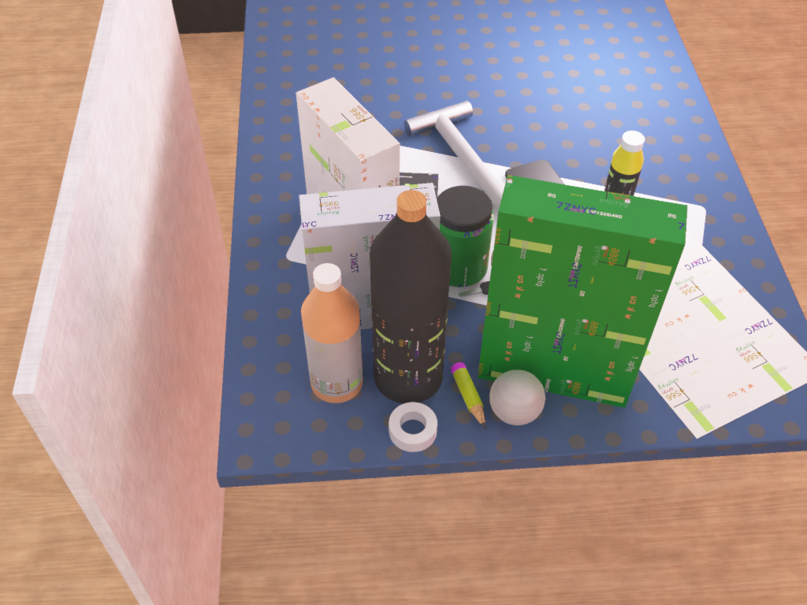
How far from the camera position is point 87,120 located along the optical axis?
1.14m

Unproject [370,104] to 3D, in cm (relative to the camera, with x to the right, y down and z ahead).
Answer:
(-5.5, -32.6, 148.5)

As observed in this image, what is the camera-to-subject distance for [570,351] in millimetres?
1060

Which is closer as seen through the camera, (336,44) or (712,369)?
(712,369)

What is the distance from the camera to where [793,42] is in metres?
3.10

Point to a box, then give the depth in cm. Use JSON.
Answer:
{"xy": [578, 286], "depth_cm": 97.0}

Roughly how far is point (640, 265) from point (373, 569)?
1.20 meters

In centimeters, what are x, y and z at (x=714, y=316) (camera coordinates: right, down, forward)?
(41.7, 1.8, 121.2)

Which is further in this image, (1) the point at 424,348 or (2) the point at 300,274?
(2) the point at 300,274

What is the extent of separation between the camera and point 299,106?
3.910ft

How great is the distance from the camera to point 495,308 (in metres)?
1.03

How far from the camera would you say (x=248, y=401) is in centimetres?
112.4

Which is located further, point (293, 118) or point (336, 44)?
point (336, 44)

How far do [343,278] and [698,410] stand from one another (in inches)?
18.42

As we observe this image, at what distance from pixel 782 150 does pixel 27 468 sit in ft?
7.51

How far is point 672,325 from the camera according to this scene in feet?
3.94

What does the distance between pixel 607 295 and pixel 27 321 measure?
1.80 metres

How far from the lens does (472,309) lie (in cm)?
121.8
